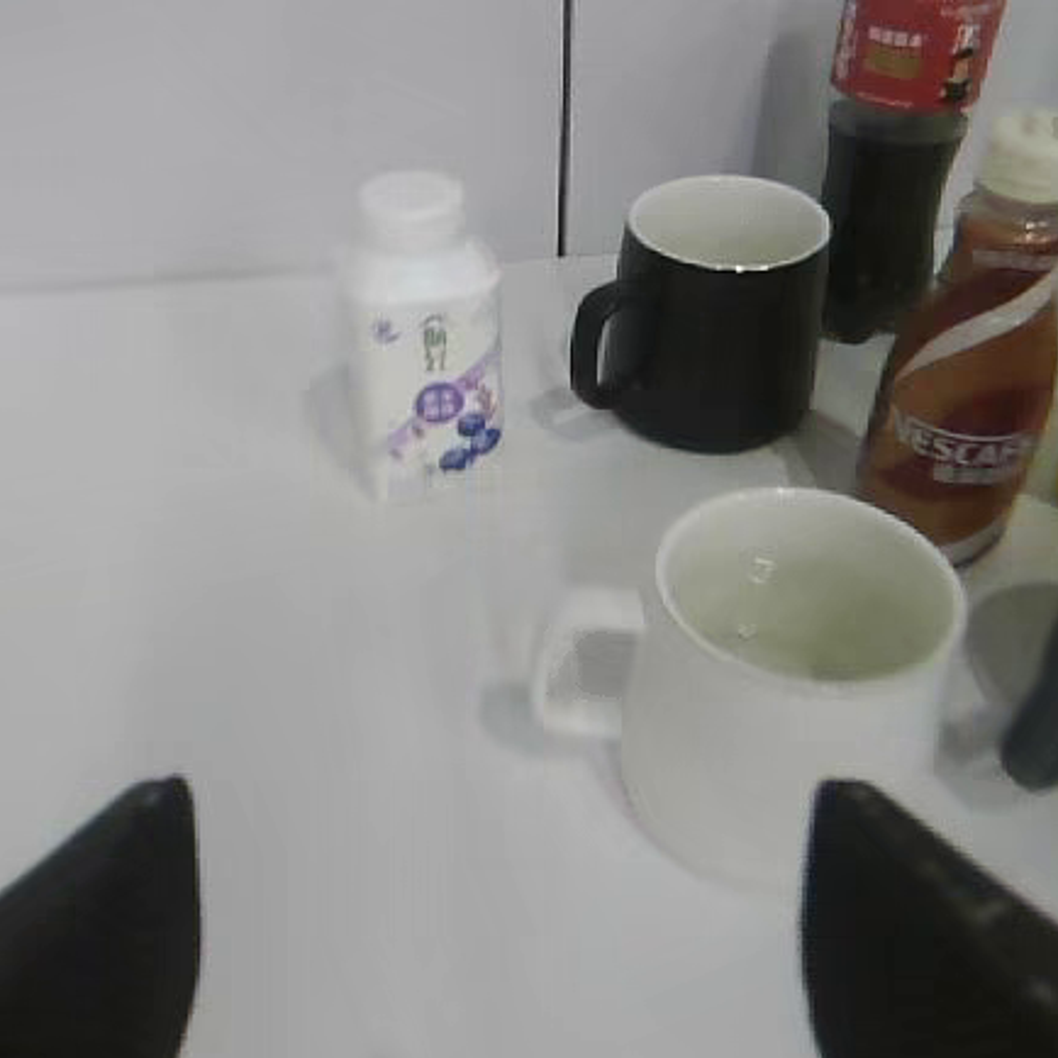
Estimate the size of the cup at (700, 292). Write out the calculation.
Physical size ≈ 11.6 cm
Endpoints: (681, 446), (715, 175)
Apparent size = √((715 − 681)² + (446 − 175)²) = 273 px
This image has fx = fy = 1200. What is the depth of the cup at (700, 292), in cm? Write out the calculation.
Depth = focal length × physical size / apparent size = 1200 × 11.6 / 273 = 51.0 cm
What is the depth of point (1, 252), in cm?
60.3
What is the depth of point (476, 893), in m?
0.351
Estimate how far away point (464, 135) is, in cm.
59.4
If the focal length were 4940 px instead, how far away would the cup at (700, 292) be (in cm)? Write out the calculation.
Depth = focal length × physical size / apparent size = 4940 × 11.6 / 273 = 209.9 cm
